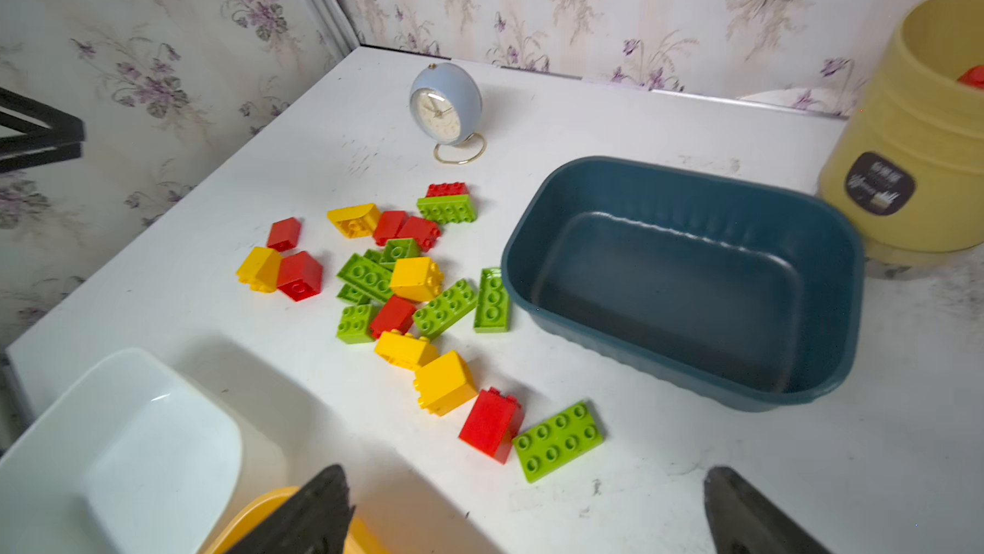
**Question:** Which direction, left or right, aligns the end effector with the red lego at (496, 416)?
Options: right | left
**Answer:** left

**Question:** how far ahead along the gripper direction is the red lego at (496, 416)
Options: 0.141 meters | 0.263 meters | 0.492 meters | 0.920 meters
**Answer:** 0.141 meters

